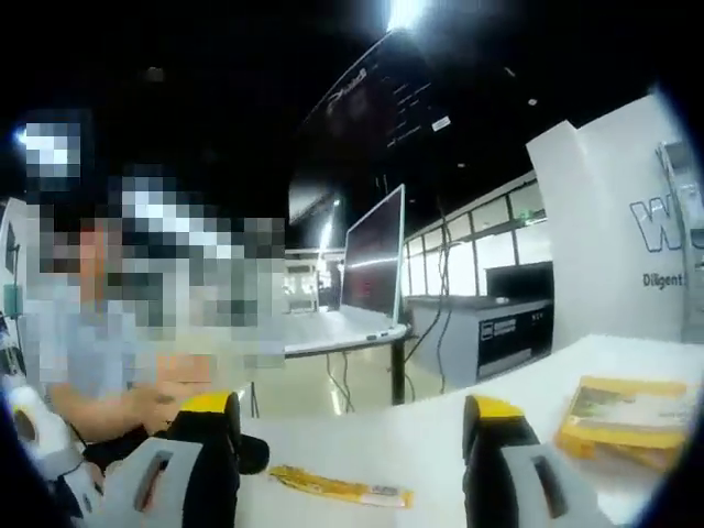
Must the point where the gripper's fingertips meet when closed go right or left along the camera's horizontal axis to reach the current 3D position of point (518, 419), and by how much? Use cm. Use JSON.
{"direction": "right", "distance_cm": 5.8}

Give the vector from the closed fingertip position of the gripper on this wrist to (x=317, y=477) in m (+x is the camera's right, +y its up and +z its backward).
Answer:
(-0.047, -0.147, -0.058)

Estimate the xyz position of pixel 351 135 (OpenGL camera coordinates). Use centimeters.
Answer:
(0.2, 32.3, -41.9)

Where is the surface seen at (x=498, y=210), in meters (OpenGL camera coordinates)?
(2.406, 1.257, -3.081)

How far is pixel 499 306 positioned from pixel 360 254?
1.797 meters

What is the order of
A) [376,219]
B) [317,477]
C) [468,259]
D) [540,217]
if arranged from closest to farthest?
[317,477] < [376,219] < [540,217] < [468,259]

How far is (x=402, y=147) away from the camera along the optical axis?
1.055 ft

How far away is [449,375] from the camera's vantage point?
204.0 centimetres

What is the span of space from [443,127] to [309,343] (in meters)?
0.366

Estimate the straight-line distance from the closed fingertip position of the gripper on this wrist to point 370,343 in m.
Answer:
0.219

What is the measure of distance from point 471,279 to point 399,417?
413.8 cm

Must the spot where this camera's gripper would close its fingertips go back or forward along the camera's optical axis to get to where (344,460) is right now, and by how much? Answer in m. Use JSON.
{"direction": "forward", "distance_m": 0.095}

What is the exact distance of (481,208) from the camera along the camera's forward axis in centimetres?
347.5

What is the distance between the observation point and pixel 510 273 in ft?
8.971

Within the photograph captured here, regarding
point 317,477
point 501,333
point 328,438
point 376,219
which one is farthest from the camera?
point 501,333

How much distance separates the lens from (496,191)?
3043 mm

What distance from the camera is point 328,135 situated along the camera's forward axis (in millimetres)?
496

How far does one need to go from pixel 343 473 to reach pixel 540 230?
3502 mm

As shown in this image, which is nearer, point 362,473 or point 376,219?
point 362,473

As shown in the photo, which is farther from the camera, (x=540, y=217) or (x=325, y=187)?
(x=540, y=217)

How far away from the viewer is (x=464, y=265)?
13.228 ft

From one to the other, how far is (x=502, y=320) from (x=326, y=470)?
2069 millimetres

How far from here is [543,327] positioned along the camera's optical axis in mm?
1871

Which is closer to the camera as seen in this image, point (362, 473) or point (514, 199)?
point (362, 473)

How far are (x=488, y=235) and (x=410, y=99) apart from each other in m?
3.859

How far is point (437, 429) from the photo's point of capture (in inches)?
10.66

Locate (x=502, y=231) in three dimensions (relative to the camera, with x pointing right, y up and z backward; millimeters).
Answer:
(2412, 900, -3069)
